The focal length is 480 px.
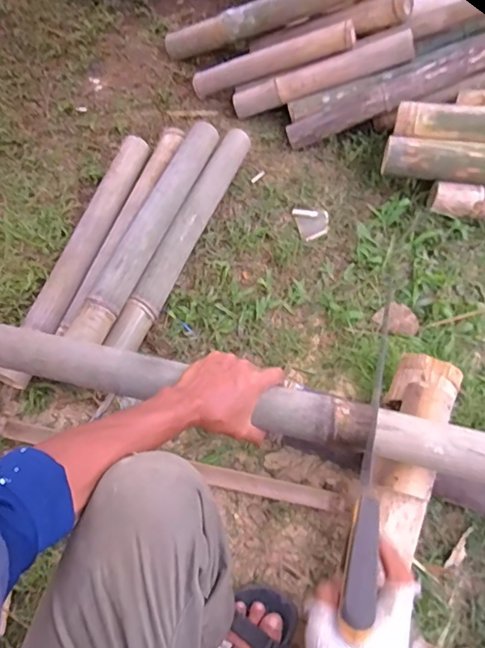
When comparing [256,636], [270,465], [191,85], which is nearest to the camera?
[256,636]

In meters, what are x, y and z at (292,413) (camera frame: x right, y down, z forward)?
(0.062, 0.113, 0.594)

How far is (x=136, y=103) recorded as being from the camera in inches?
50.23

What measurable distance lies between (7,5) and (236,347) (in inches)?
54.46

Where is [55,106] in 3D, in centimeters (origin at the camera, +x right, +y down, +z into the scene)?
(-49.2, -57.0, 129.0)

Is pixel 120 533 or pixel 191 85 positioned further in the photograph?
pixel 191 85

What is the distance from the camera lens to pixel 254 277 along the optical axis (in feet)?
3.293

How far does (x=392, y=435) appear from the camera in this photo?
56.9cm

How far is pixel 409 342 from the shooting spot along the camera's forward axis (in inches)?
34.68

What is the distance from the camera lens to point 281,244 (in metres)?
1.026

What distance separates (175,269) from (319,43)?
0.619m

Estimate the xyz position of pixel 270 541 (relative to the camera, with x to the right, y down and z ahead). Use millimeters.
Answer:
(45, 351, 753)

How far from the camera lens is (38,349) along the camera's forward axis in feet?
2.180

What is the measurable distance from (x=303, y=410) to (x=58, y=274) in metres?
0.602

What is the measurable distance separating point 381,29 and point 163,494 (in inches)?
44.61

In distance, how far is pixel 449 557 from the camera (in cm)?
71.1

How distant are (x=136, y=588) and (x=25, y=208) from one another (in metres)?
0.945

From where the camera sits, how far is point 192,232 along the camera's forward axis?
99.5cm

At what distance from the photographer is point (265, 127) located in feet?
3.918

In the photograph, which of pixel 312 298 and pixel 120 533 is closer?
pixel 120 533

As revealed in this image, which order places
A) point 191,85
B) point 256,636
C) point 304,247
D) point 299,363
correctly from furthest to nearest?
1. point 191,85
2. point 304,247
3. point 299,363
4. point 256,636

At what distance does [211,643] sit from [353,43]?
115.8 cm
